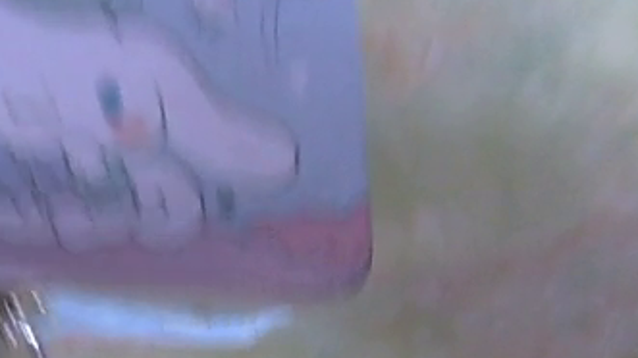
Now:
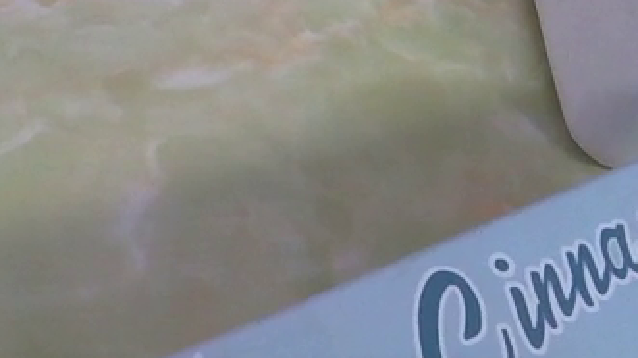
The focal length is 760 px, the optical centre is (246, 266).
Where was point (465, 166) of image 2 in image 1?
out of view
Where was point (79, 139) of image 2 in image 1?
out of view
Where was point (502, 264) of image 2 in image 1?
out of view
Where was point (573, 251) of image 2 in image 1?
out of view
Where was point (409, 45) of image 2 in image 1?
out of view
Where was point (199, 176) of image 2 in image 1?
out of view
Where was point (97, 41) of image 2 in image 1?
out of view
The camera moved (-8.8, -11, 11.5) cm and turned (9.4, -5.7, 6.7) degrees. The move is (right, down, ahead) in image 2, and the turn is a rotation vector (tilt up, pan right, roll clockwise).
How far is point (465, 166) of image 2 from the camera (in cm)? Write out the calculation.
In image 1: out of view, so can't triangulate
Depth by eye: about 22.3 cm
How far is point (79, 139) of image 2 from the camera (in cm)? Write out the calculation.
In image 1: out of view, so can't triangulate
Depth by eye: about 20.1 cm
